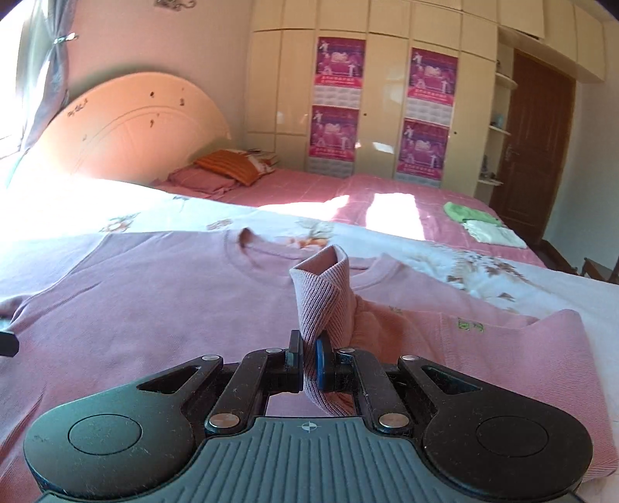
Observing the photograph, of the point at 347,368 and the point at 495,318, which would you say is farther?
the point at 495,318

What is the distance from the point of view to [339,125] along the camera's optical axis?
7.004 ft

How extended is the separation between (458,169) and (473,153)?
0.204 metres

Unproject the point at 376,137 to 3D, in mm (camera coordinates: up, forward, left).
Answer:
(1051, 2123, -533)

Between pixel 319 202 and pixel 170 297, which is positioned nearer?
pixel 170 297

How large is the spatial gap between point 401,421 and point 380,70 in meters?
2.435

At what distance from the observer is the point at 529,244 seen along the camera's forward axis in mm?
2416

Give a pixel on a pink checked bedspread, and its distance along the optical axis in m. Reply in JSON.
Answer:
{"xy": [309, 190], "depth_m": 1.533}

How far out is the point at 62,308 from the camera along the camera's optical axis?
0.628ft

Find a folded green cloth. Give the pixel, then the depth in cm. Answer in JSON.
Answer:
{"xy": [462, 212], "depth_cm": 125.9}

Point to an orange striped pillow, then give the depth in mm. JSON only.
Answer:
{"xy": [231, 165], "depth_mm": 1556}

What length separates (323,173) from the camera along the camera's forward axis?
7.734ft

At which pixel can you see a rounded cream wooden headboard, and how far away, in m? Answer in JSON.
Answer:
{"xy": [131, 120], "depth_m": 1.029}

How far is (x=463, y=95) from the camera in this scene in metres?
1.767

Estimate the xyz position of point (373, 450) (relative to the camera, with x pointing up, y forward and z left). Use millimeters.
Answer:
(-37, 49, -13)

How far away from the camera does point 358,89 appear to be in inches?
76.86

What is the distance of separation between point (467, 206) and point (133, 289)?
1619 mm

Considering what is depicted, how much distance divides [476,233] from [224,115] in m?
1.870

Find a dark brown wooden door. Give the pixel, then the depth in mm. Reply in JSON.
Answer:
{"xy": [537, 142], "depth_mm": 2056}

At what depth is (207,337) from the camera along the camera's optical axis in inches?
7.68

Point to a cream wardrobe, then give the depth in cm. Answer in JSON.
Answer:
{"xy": [387, 96], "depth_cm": 193.5}

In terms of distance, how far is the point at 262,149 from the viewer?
7.675 ft

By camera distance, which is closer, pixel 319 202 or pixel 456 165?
pixel 319 202
